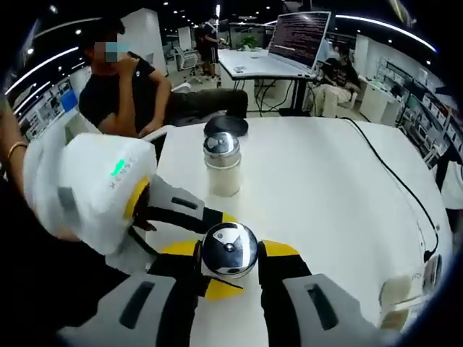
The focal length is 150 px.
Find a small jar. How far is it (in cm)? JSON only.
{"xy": [222, 155], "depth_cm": 16.9}
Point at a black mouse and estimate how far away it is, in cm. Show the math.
Location: (235, 126)
Endpoints: (205, 125), (247, 126)
Apparent size = √((247 - 205)² + (126 - 125)²) = 42 px
Real size ≈ 9.6 cm
Depth = focal length × real size / apparent size = 150 × 9.6 / 42 = 34.3 cm
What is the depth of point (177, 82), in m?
3.068
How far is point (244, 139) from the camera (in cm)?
32.3
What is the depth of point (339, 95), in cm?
125.5
